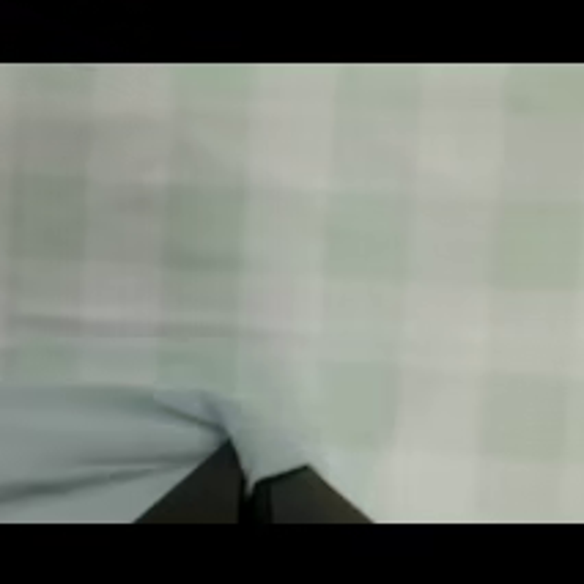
Query: From where this photo was taken, how far away is the surface at (297, 497) in cm? Just the number.
Result: 14.2
Query: Depth of the surface at (571, 418) from the viewer in cm? Just the number.
Result: 31.2
Query: Would the surface at (579, 228) be farther from the viewpoint than the surface at (212, 494)?
Result: Yes.
Query: Looking at this photo, what's the depth of the surface at (215, 478) in cm? Just the number.
Result: 15.3
Query: Quick one: depth of the surface at (281, 475) in cm? Just the number.
Result: 15.8
Query: From the surface at (571, 418), how far is the surface at (579, 228) in cm? Just the number.
Result: 9.1
Query: How far is the surface at (297, 497) away from the surface at (212, 494) in cm? Just the number.
Result: 2.0
